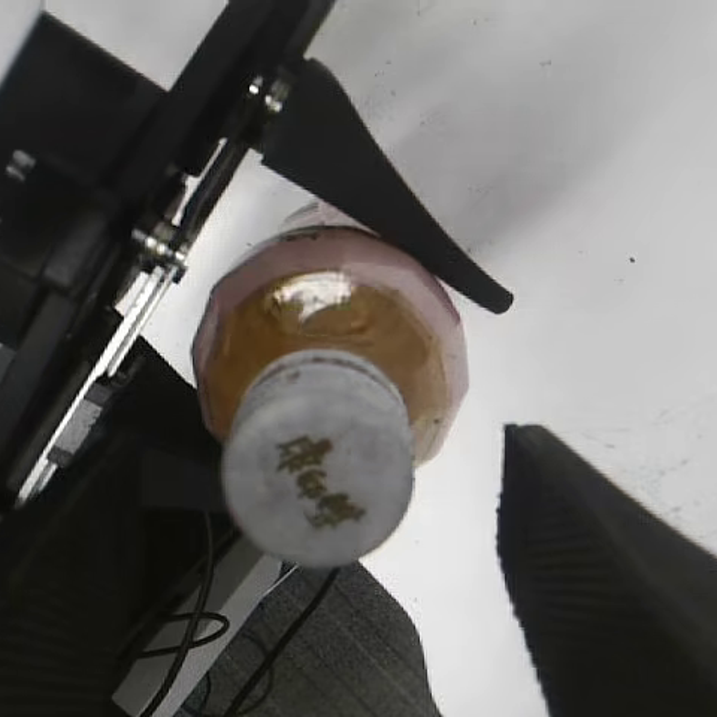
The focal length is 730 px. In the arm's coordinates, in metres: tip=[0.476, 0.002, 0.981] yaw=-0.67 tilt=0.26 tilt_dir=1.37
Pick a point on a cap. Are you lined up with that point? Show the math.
Cap: at (317, 456)
Where the gripper would land: (324, 484)
Offset right in the image ~ 0.000 m
Offset up in the image ~ 0.009 m
Image right, in the arm's axes = (cos(yaw), sin(yaw)) = (cos(-0.67), sin(-0.67)) = (0.784, -0.621)
Image up, in the arm's axes = (-sin(yaw), cos(yaw)) = (0.621, 0.784)
Move = offset right * image right + offset up * image up = 0.000 * (0.784, -0.621) + 0.009 * (0.621, 0.784) = (0.006, 0.007) m
Goal = tip + move = (0.476, 0.002) + (0.006, 0.007) = (0.482, 0.009) m
Length of the move = sqrt(0.006**2 + 0.007**2) = 0.009 m
Lined up (within 0.02 m)? 0.009 < 0.02, so yes
